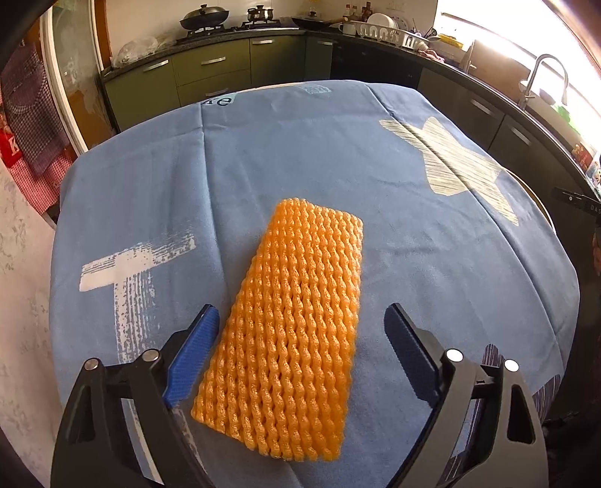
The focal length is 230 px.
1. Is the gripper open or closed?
The gripper is open.
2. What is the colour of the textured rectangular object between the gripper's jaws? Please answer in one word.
Orange
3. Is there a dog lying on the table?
No, there is not.
4. Give me the depth of point (x=454, y=333). [m]
0.12
5. Now determine: point (x=376, y=225) or point (x=278, y=396), which is farther from the camera?
point (x=376, y=225)
6. In this picture, how far from the camera is the blue star-print tablecloth located at (x=301, y=157)? [m]
0.21
7. Is point (x=259, y=220) more than 0.092 m from where the picture was taken? (yes/no)
yes
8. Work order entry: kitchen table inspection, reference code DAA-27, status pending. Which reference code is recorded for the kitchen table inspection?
DAA-27
